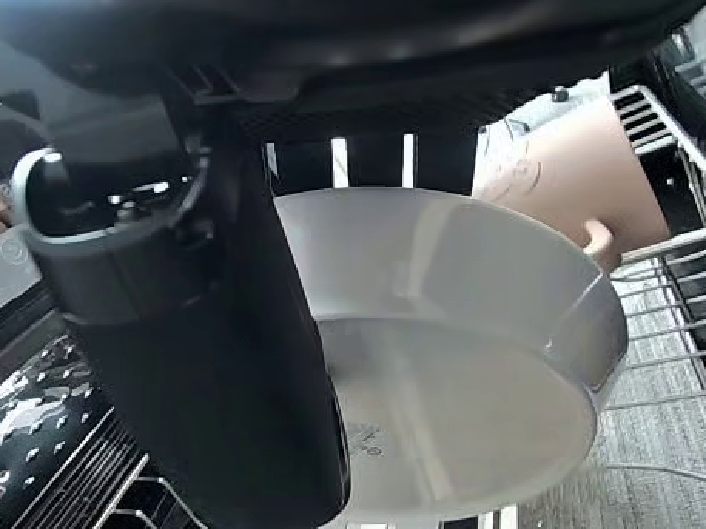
what is distance of the spot at pixel 63,290 to the camera
[cm] No need to be exact. -> 6
Determine the distance from the spot at pixel 547,253 to the spot at pixel 63,290. [cm] No need to be exact. -> 10
What's the camera depth reading for the spot at pixel 216,122, in cm? No need to be exact. -> 6
Next: the spot at pixel 592,363 or the spot at pixel 332,276, which is closer to the camera? -> spot at pixel 332,276
What is the depth value of the spot at pixel 603,68, in cm? No need to be exact. -> 6
Now determine: the spot at pixel 547,253 or the spot at pixel 50,167, which is farther from the camera? -> spot at pixel 547,253
